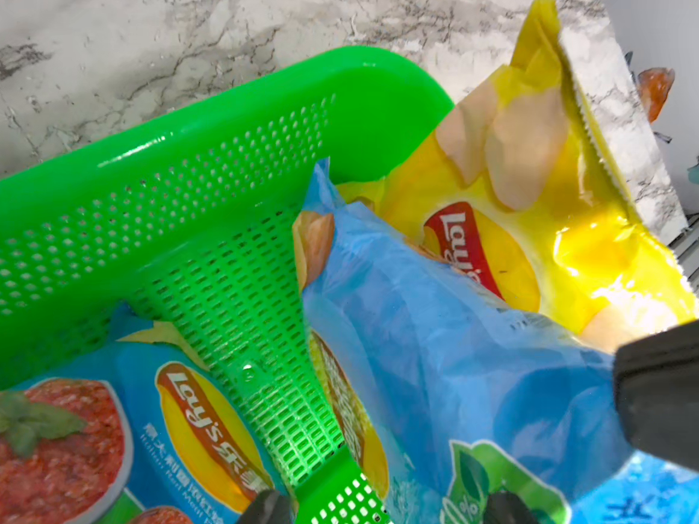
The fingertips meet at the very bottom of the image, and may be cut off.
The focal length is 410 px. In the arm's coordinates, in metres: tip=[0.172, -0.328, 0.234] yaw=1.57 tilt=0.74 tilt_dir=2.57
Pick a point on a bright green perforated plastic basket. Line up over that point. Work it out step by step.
Bright green perforated plastic basket: pixel (177, 133)
Where the gripper would land: (251, 396)
Gap right in the picture ≈ -0.053 m
Gap up in the picture ≈ 0.129 m
Picture right, in the arm's axes = (cos(yaw), sin(yaw)) = (cos(1.57), sin(1.57)) = (0.001, 1.000)
Picture up, in the arm's axes = (-sin(yaw), cos(yaw)) = (-1.000, 0.001)
Move = gap right * picture right + gap up * picture up = -0.053 * (0.001, 1.000) + 0.129 * (-1.000, 0.001) = (-0.129, -0.053) m
Goal = tip + move = (0.172, -0.328) + (-0.129, -0.053) = (0.043, -0.381) m
Distance to move = sqrt((-0.129)^2 + (-0.053)^2) = 0.139 m
Lined up to begin with (within 0.02 m)? 0.139 >= 0.02, so no
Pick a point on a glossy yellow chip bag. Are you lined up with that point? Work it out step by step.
Glossy yellow chip bag: pixel (521, 181)
Where the gripper would land: (251, 396)
Gap right in the picture ≈ 0.061 m
Gap up in the picture ≈ 0.090 m
Picture right, in the arm's axes = (cos(yaw), sin(yaw)) = (cos(1.57), sin(1.57)) = (0.001, 1.000)
Picture up, in the arm's axes = (-sin(yaw), cos(yaw)) = (-1.000, 0.001)
Move = gap right * picture right + gap up * picture up = 0.061 * (0.001, 1.000) + 0.090 * (-1.000, 0.001) = (-0.090, 0.061) m
Goal = tip + move = (0.172, -0.328) + (-0.090, 0.061) = (0.082, -0.267) m
Distance to move = sqrt((-0.090)^2 + 0.061^2) = 0.109 m
Lined up (within 0.02 m)? 0.109 >= 0.02, so no
